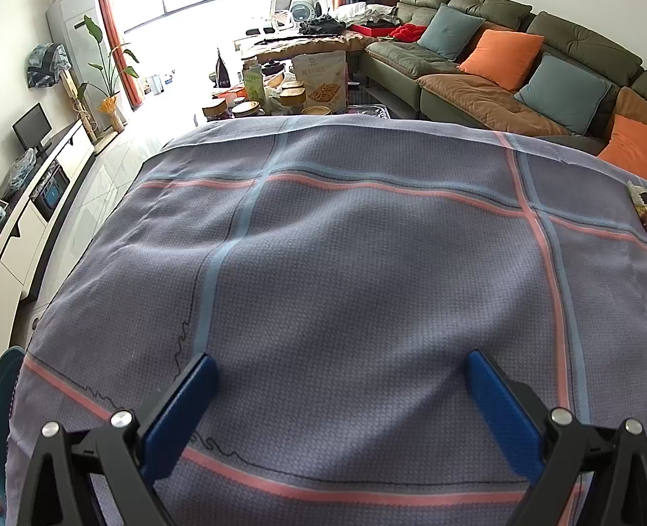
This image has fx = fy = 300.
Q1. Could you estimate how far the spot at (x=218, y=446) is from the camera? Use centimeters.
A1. 8.6

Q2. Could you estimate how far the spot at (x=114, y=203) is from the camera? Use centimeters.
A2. 148.4

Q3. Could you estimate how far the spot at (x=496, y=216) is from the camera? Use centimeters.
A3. 14.0

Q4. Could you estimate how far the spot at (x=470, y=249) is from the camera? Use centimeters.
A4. 12.9

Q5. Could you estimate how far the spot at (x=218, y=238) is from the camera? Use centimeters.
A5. 14.2

